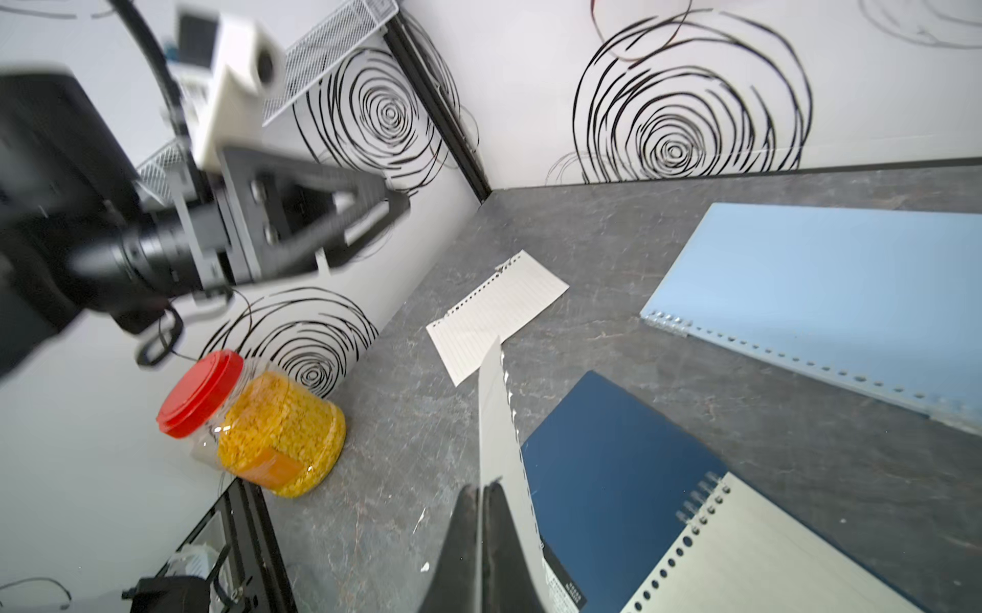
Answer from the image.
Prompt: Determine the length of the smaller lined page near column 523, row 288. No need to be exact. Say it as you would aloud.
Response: Twenty-one centimetres.

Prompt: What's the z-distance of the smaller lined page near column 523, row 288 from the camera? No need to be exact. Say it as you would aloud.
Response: Fifty-three centimetres.

